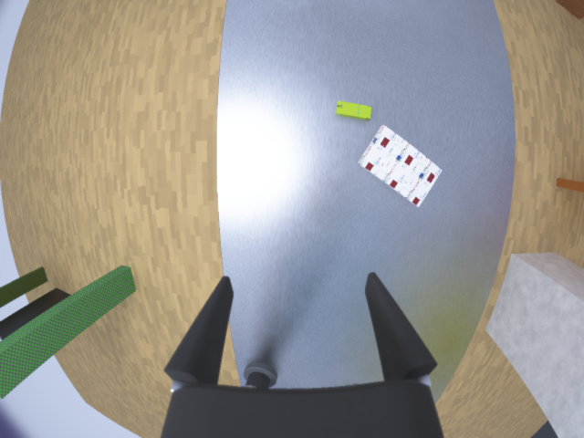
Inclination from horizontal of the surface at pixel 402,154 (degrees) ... 0
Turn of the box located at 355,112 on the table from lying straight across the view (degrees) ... 8
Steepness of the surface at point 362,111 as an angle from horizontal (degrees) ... 1
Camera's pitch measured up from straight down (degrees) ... 15
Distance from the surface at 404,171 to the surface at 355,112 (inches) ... 5
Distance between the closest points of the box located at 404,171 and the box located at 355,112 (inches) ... 1
